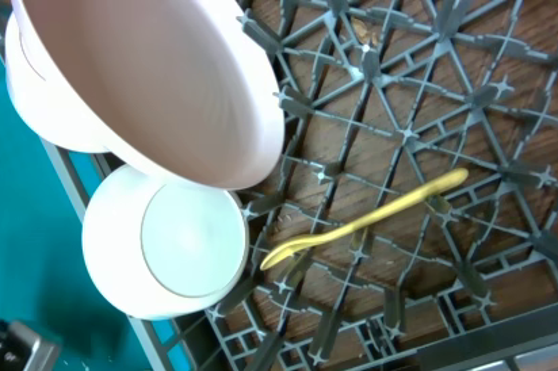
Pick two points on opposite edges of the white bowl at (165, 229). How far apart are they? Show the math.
Physical size ≈ 11.1 cm
Opposite edges: (83, 228), (242, 270)
Apparent size = √((242 − 83)² + (270 − 228)²) = 164 px
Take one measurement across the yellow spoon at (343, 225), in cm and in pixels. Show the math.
Physical size ≈ 15.2 cm
Opposite edges: (263, 260), (467, 174)
Apparent size = √((467 − 263)² + (260 − 174)²) = 221 px
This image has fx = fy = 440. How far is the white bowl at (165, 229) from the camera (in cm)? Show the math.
Depth = focal length × physical size / apparent size = 440 × 11.1 / 164 = 29.8 cm
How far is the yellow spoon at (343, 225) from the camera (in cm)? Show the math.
Depth = focal length × physical size / apparent size = 440 × 15.2 / 221 = 30.3 cm
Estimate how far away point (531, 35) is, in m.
0.288
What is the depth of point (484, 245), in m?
0.314
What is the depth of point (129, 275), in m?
0.273
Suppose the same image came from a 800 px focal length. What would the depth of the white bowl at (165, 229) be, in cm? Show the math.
Depth = focal length × physical size / apparent size = 800 × 11.1 / 164 = 54.1 cm
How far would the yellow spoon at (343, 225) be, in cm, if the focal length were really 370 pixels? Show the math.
Depth = focal length × physical size / apparent size = 370 × 15.2 / 221 = 25.4 cm
